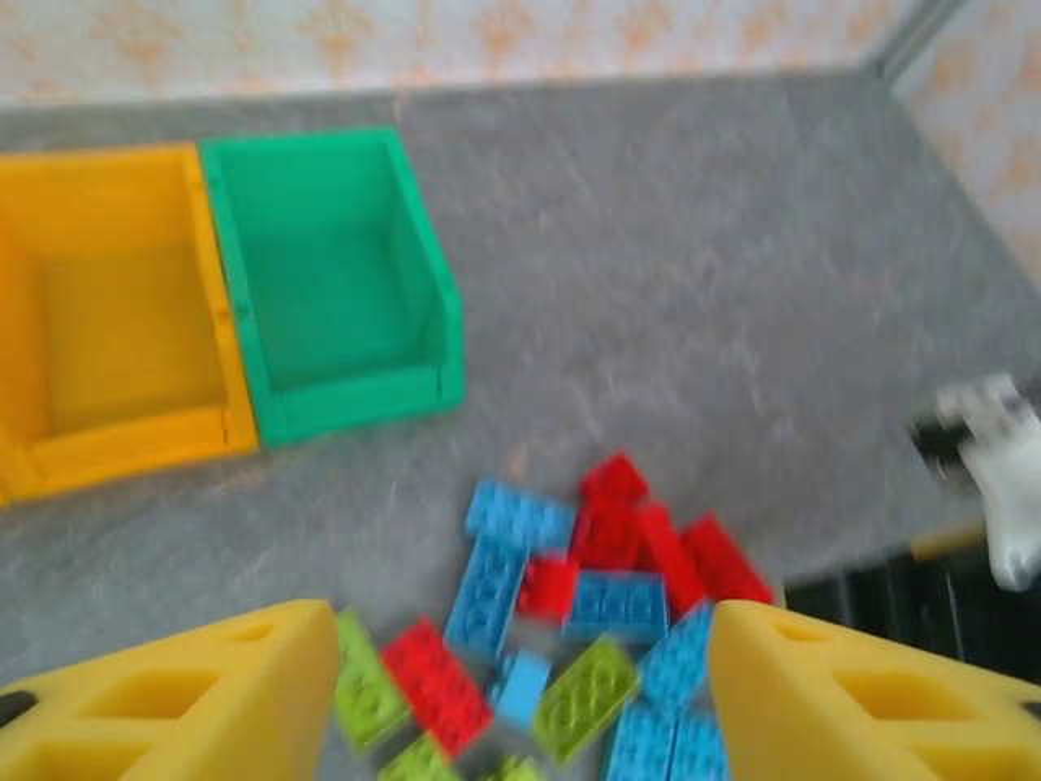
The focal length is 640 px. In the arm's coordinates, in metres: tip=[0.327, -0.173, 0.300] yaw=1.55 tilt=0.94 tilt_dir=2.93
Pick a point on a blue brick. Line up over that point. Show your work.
Blue brick: pixel (508, 513)
Spot straight below the gripper: (393, 689)
Gap right in the picture: about 0.060 m
Gap up in the picture: about 0.097 m
Picture right, in the arm's axes = (cos(yaw), sin(yaw)) = (cos(1.55), sin(1.55)) = (0.021, 1.000)
Picture up, in the arm's axes = (-sin(yaw), cos(yaw)) = (-1.000, 0.021)
Move = gap right * picture right + gap up * picture up = 0.060 * (0.021, 1.000) + 0.097 * (-1.000, 0.021) = (-0.096, 0.062) m
Goal = tip + move = (0.327, -0.173) + (-0.096, 0.062) = (0.231, -0.111) m
Distance to move = sqrt((-0.096)^2 + 0.062^2) = 0.114 m
Lined up already (within 0.02 m)? 0.114 >= 0.02, so no
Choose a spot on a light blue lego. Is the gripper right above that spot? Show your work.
Light blue lego: pixel (620, 602)
Spot straight below the gripper: (393, 689)
Gap right in the picture: about 0.127 m
Gap up in the picture: about 0.048 m
Picture right, in the arm's axes = (cos(yaw), sin(yaw)) = (cos(1.55), sin(1.55)) = (0.021, 1.000)
Picture up, in the arm's axes = (-sin(yaw), cos(yaw)) = (-1.000, 0.021)
Move = gap right * picture right + gap up * picture up = 0.127 * (0.021, 1.000) + 0.048 * (-1.000, 0.021) = (-0.045, 0.128) m
Goal = tip + move = (0.327, -0.173) + (-0.045, 0.128) = (0.282, -0.045) m
Distance to move = sqrt((-0.045)^2 + 0.128^2) = 0.136 m
Lined up (within 0.02 m)? 0.136 >= 0.02, so no
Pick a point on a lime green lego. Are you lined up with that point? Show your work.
Lime green lego: pixel (583, 700)
Spot straight below the gripper: (393, 689)
Gap right in the picture: about 0.102 m
Gap up in the picture: about -0.005 m
Picture right, in the arm's axes = (cos(yaw), sin(yaw)) = (cos(1.55), sin(1.55)) = (0.021, 1.000)
Picture up, in the arm's axes = (-sin(yaw), cos(yaw)) = (-1.000, 0.021)
Move = gap right * picture right + gap up * picture up = 0.102 * (0.021, 1.000) + (-0.005) * (-1.000, 0.021) = (0.007, 0.102) m
Goal = tip + move = (0.327, -0.173) + (0.007, 0.102) = (0.334, -0.071) m
Distance to move = sqrt(0.007^2 + 0.102^2) = 0.102 m
Lined up (within 0.02 m)? 0.102 >= 0.02, so no
